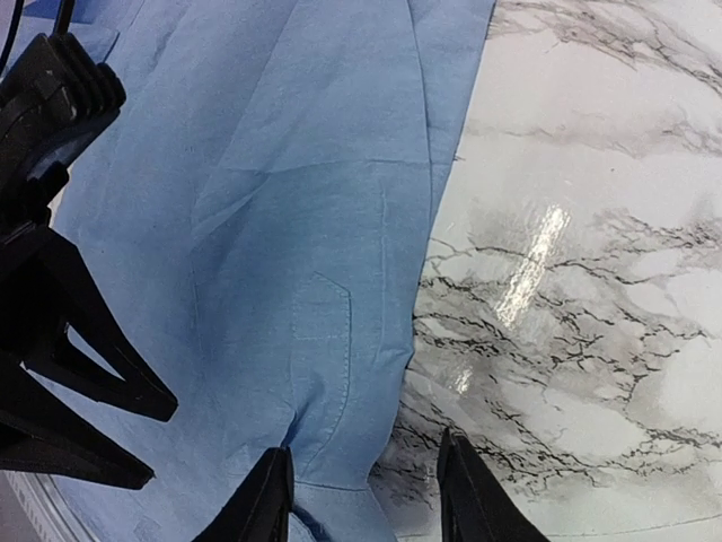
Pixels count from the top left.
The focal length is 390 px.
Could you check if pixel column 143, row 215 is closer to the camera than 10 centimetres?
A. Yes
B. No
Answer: B.
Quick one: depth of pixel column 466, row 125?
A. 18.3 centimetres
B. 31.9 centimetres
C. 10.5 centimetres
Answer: A.
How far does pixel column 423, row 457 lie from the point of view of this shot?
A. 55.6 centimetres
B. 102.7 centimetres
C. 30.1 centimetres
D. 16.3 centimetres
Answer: D.
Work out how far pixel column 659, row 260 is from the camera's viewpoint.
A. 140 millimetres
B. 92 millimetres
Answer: A.
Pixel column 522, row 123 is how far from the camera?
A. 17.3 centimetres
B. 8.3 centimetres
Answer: A.
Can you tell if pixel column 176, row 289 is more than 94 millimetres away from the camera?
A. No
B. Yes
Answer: B.
